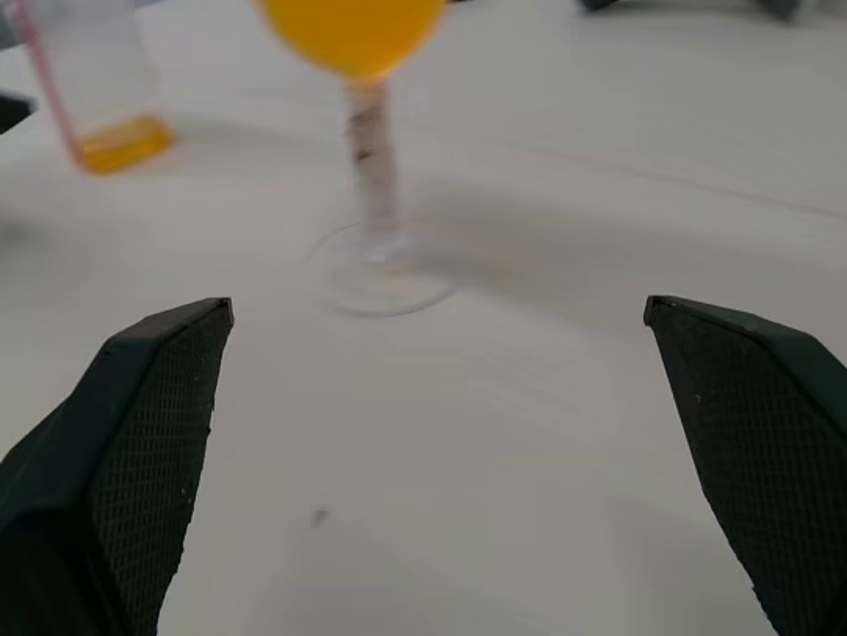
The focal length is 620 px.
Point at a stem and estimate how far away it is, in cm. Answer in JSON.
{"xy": [370, 135], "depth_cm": 20.9}
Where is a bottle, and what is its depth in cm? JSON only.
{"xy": [69, 8], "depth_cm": 32.4}
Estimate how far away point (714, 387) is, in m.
0.083
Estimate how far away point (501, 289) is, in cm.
24.0
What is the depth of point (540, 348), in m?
0.211
